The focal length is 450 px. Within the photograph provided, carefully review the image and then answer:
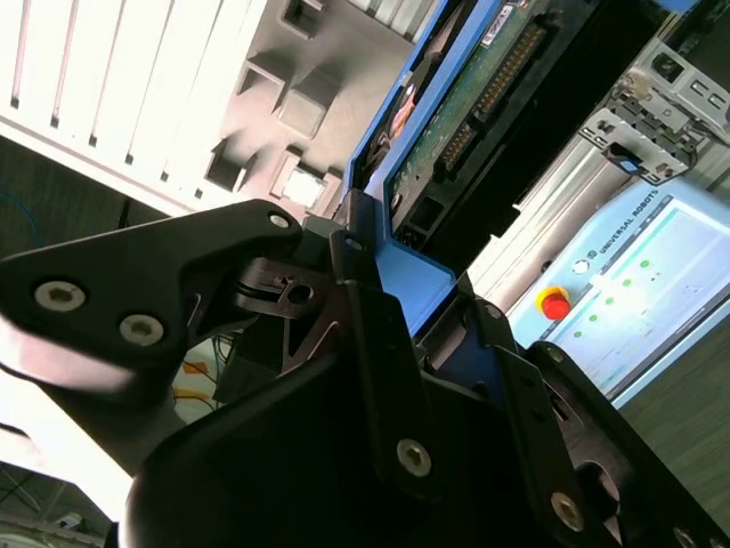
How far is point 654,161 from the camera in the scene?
1.097ft

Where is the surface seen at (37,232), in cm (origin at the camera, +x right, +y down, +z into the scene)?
(-109.8, -13.2, 150.1)

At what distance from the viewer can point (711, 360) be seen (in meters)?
1.682

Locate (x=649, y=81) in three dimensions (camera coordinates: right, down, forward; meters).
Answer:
(0.179, -0.119, 0.279)

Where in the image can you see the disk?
(480,93)

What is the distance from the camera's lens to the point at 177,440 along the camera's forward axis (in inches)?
2.36

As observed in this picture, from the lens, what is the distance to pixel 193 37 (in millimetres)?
420

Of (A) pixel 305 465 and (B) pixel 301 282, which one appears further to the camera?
(B) pixel 301 282

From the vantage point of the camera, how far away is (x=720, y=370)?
5.603 feet

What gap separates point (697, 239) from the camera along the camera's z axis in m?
0.475

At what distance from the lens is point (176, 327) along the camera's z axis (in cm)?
7.1

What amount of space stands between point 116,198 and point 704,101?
1521 millimetres

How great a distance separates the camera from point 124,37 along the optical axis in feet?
1.384

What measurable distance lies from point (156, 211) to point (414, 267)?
1471 millimetres

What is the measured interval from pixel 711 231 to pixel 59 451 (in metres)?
0.579

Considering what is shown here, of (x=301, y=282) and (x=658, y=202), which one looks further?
(x=658, y=202)

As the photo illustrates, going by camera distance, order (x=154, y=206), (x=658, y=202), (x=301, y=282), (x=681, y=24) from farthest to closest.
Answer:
(x=154, y=206) → (x=658, y=202) → (x=681, y=24) → (x=301, y=282)

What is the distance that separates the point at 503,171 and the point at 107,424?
0.335 ft
